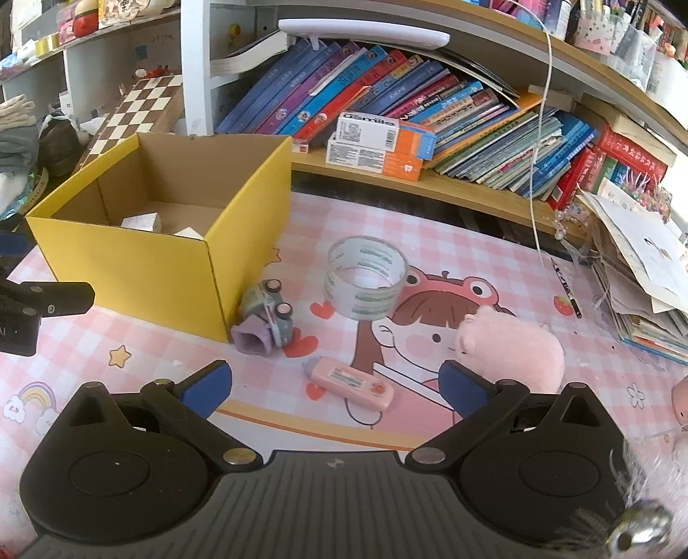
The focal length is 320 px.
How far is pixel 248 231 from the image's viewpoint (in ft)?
0.899

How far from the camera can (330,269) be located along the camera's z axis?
0.301 metres

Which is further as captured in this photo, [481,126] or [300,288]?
[481,126]

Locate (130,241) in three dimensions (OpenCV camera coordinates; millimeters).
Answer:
(-152, -34, 204)

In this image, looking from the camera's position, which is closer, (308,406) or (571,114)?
(308,406)

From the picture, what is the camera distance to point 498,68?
0.460 meters

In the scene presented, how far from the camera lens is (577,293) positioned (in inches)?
15.25

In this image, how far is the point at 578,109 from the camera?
1.438ft

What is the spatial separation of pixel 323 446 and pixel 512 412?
18.9cm

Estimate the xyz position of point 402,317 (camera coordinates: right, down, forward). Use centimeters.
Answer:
(7.1, 3.2, 32.3)

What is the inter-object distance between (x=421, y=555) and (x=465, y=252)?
0.427 metres

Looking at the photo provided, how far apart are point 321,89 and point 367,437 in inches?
18.67

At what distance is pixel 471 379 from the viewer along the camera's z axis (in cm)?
10.1

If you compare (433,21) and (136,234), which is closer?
(136,234)

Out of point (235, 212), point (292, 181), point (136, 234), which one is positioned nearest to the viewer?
point (136, 234)

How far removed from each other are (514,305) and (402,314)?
0.511 feet

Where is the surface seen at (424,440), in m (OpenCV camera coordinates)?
(0.074, 0.126, 0.233)

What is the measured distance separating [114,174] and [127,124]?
15.5cm

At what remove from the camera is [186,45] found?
325mm

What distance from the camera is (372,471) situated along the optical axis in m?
0.052

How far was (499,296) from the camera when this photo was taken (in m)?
0.363

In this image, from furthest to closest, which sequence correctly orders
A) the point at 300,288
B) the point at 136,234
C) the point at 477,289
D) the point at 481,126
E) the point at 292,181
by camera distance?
the point at 292,181, the point at 481,126, the point at 477,289, the point at 300,288, the point at 136,234

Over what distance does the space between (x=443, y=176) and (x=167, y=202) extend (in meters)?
0.441
